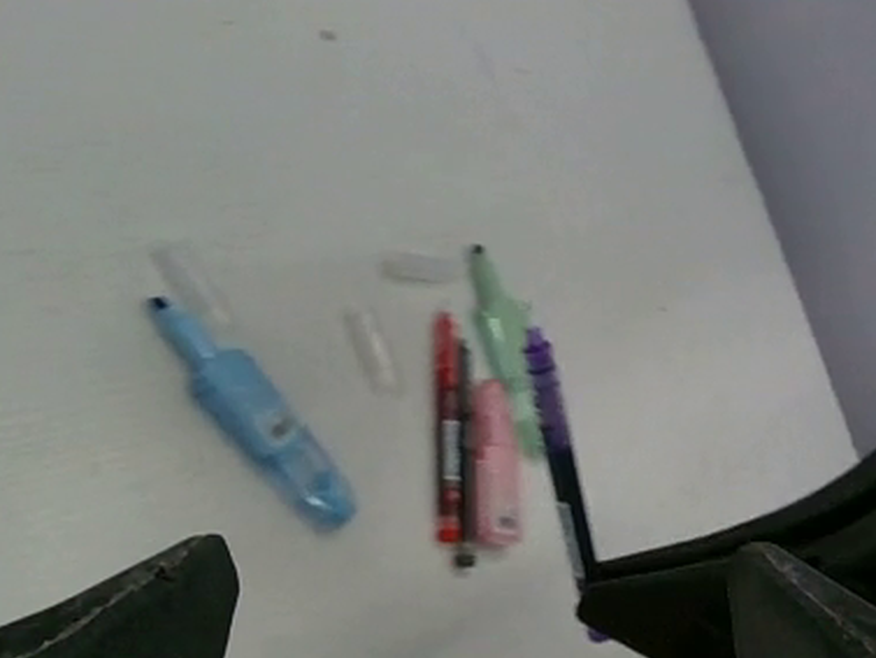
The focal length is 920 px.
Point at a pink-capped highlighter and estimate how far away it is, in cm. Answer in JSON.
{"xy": [498, 517], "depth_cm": 44.1}
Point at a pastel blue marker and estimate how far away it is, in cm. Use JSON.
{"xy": [235, 391], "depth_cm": 36.0}
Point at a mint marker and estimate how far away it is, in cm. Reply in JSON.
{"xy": [505, 319], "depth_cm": 47.9}
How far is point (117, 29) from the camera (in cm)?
37.4
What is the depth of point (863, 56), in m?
0.71
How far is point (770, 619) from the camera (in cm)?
12.8
